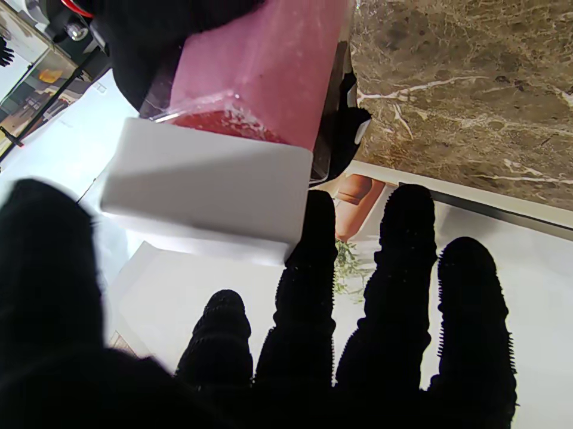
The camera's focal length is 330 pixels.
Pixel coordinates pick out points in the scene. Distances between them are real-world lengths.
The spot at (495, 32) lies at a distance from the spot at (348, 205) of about 48 cm.
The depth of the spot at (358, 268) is 65 cm.
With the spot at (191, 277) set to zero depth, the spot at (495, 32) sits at -60 cm.
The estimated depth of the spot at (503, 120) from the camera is 36 cm.
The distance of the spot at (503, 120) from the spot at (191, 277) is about 77 cm.
